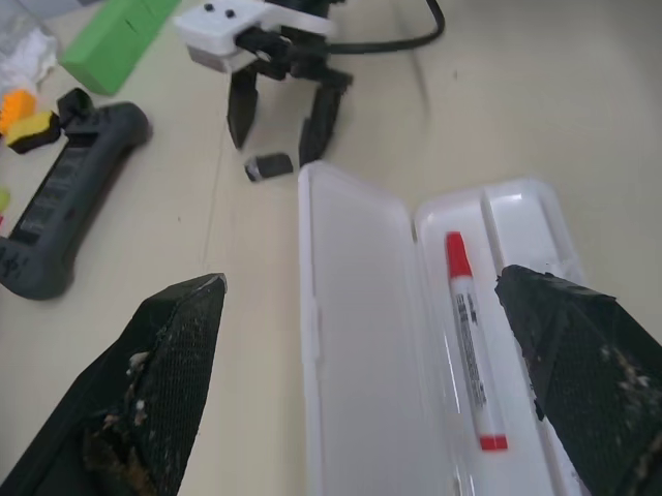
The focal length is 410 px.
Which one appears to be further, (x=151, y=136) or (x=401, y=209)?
(x=151, y=136)

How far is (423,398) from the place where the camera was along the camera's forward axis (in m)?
0.229

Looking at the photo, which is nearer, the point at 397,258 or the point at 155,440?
the point at 155,440

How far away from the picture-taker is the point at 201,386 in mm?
82

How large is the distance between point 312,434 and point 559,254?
0.601ft

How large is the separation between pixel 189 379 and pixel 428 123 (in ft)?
0.974

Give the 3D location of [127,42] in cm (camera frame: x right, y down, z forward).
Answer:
(-25.7, -26.4, 51.1)

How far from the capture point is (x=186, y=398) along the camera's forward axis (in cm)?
7.4

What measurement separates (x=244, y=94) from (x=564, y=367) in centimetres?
32.8

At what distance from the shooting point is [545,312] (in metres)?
0.080

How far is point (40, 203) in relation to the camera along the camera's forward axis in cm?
43.3

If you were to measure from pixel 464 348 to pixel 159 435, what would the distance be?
209 mm

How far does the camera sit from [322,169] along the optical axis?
0.231 meters

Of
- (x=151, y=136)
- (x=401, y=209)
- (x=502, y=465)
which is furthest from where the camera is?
(x=151, y=136)

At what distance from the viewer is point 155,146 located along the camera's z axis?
43.8 centimetres

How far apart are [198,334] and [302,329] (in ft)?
0.340

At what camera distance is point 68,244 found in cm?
40.5

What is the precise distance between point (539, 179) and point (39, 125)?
583 mm

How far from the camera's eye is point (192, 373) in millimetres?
77

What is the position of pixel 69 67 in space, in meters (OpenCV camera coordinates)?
(-0.323, -0.227, 0.499)

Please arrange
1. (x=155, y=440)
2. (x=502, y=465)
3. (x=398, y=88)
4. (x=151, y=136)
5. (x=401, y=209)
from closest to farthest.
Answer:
(x=155, y=440) < (x=502, y=465) < (x=401, y=209) < (x=398, y=88) < (x=151, y=136)

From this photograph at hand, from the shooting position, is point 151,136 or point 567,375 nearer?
point 567,375

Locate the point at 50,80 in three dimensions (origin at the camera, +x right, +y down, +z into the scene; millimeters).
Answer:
(-415, -252, 596)
